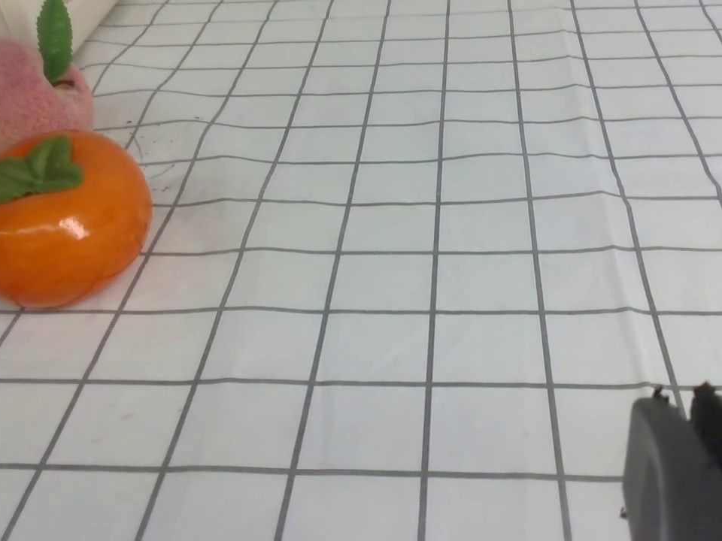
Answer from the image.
### Identify the one closer to the camera: the surface at [710, 58] or the surface at [658, 471].
A) the surface at [710, 58]
B) the surface at [658, 471]
B) the surface at [658, 471]

### The surface at [138, 315] — depth?
A) 13 inches
B) 8 inches
C) 5 inches
A) 13 inches

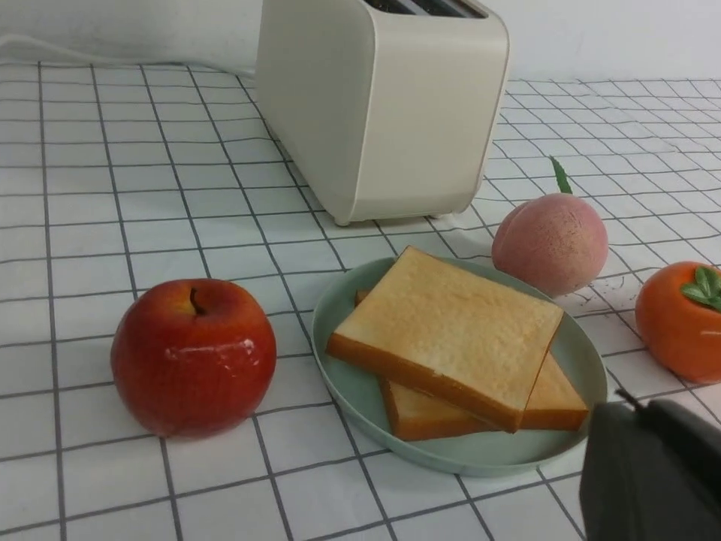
### Identify the one closer to the camera: the surface at [230, 468] or the surface at [516, 294].
A) the surface at [516, 294]
B) the surface at [230, 468]
B) the surface at [230, 468]

### The surface at [599, 229] — depth?
A) 19 inches
B) 12 inches
A) 19 inches

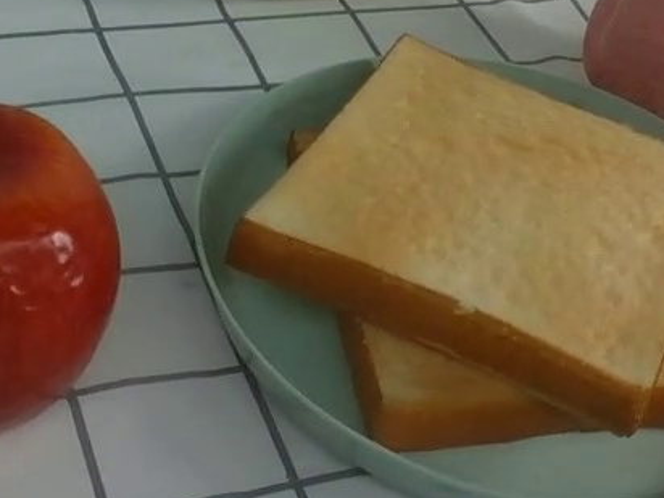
### Identify the one closer to the camera: the surface at [468, 406] or the surface at [305, 42].
A) the surface at [468, 406]
B) the surface at [305, 42]
A) the surface at [468, 406]

### The surface at [447, 342] — depth?
A) 22 inches
B) 10 inches
C) 32 inches
D) 15 inches
D) 15 inches

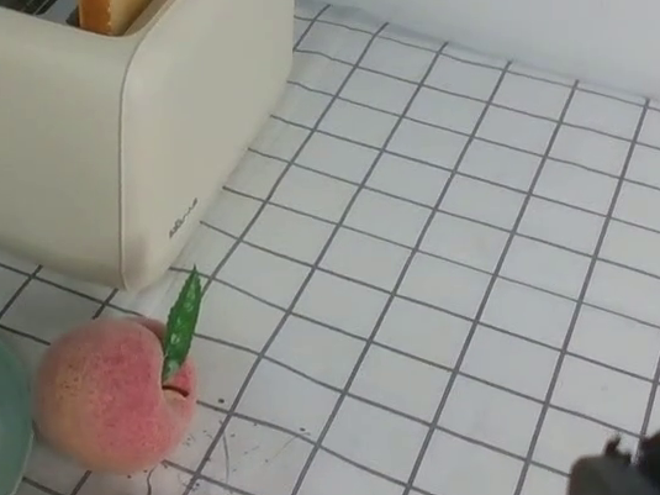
### Identify the one closer to the camera: the surface at [482, 212] or the surface at [306, 490].
A) the surface at [306, 490]
B) the surface at [482, 212]
A) the surface at [306, 490]

### The surface at [140, 416] — depth?
A) 10 inches
B) 2 inches
C) 5 inches
D) 20 inches
D) 20 inches

